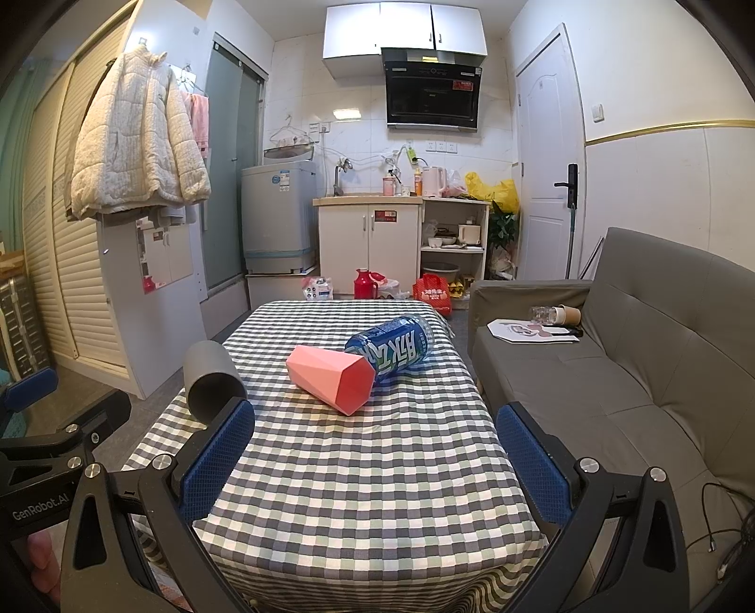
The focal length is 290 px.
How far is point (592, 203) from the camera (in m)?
1.052
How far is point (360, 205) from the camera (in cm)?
189.0
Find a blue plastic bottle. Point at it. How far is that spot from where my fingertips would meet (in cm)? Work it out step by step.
Where the fingertips would meet: at (380, 397), depth: about 12.9 cm
Blue plastic bottle: at (392, 347), depth: about 36.1 cm
Ahead = object depth - fingertip depth = 36.1 - 12.9 = 23.2 cm
Right of the fingertips: about 1.7 cm
Down from the fingertips: about 0.1 cm
Distance = sqrt(ahead^2 + right^2 + down^2) = sqrt(23.2^2 + 1.7^2 + 0.1^2) = 23.3 cm
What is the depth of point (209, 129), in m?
1.342
